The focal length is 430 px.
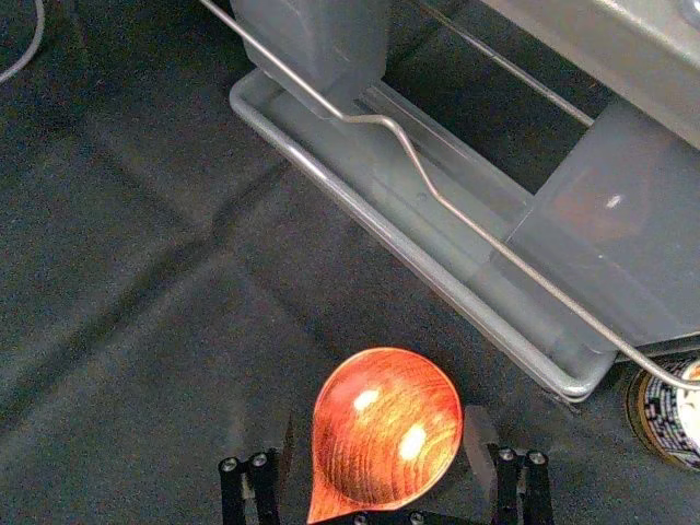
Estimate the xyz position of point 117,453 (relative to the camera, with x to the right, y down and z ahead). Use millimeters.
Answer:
(-109, 90, 201)

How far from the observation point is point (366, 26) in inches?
6.47

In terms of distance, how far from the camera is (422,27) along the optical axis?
0.885 ft

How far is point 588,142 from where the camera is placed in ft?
0.32

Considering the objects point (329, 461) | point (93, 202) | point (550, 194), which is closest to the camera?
point (550, 194)

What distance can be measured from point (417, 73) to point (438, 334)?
15.6 cm

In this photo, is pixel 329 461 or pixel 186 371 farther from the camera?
pixel 186 371

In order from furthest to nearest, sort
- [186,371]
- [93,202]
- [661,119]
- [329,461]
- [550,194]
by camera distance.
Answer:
[93,202]
[186,371]
[329,461]
[550,194]
[661,119]

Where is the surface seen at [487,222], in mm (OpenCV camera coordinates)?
(71, -21, 221)

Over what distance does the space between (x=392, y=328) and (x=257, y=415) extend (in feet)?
0.25

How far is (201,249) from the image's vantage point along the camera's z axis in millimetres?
226

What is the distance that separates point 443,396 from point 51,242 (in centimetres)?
21.6

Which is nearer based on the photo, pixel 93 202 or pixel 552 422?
pixel 552 422

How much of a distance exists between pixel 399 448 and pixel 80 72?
27.8cm

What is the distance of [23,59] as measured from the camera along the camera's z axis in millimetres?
223

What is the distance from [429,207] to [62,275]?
19.5cm

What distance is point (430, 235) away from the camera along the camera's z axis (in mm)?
214

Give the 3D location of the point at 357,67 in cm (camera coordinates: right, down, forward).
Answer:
(0.3, -8.3, 18.2)

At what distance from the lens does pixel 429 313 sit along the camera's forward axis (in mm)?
213

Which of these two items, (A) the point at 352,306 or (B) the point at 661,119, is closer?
(B) the point at 661,119

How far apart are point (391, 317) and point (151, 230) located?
0.14m

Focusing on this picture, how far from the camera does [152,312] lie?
21.8cm

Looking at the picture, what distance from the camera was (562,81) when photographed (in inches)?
10.08
